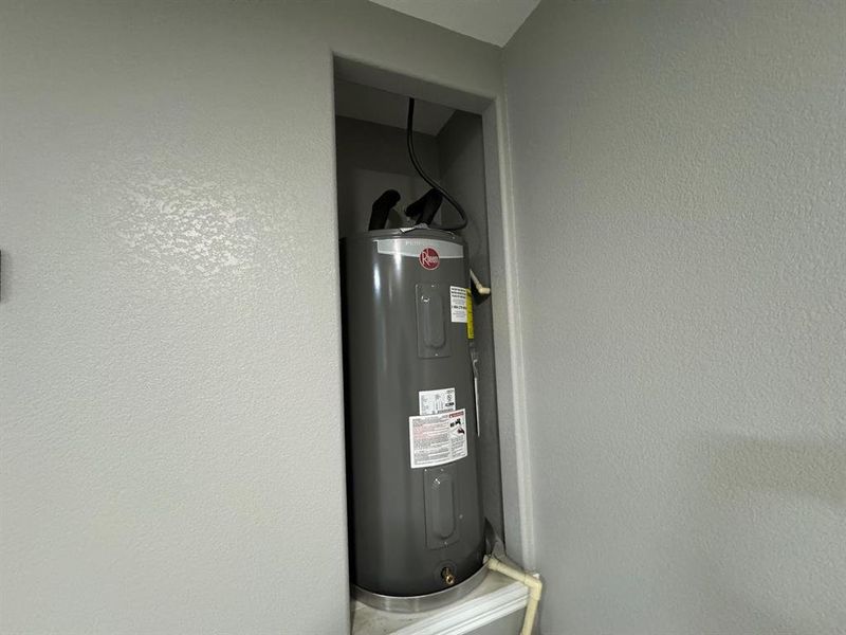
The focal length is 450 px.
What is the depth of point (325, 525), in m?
1.463
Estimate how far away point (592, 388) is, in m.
1.494
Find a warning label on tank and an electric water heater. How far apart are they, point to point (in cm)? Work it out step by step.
Warning label on tank: at (438, 438), depth ≈ 162.3 cm
Electric water heater: at (411, 411), depth ≈ 159.8 cm
Gap across the image ≈ 14.0 cm
Depth gap = 162.3 - 159.8 = 2.5 cm
Total distance = sqrt(gap across the image^2 + depth gap^2) = sqrt(14.0^2 + 2.5^2) = 14.2 cm
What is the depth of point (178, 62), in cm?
139.5
